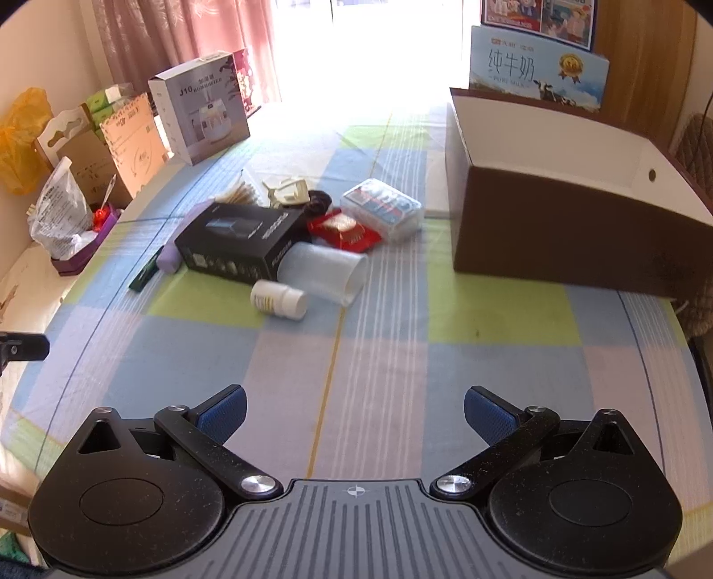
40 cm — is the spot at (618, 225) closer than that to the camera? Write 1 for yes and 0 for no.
1
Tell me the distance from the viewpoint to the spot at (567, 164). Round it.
41 cm.
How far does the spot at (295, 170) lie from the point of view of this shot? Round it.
I'd estimate 47 cm.
